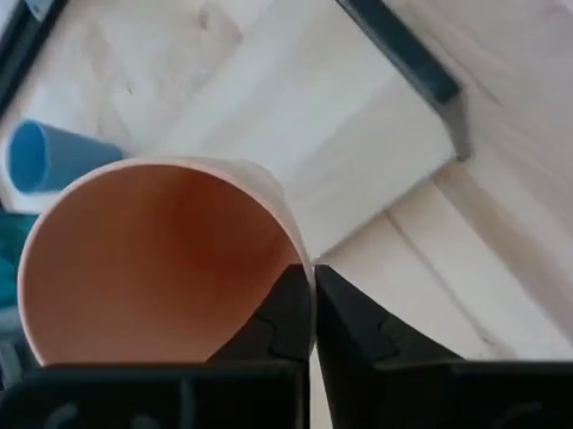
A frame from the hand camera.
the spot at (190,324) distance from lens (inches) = 6
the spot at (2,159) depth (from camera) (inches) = 24
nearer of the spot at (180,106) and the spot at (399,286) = spot at (399,286)
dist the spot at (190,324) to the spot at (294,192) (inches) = 8
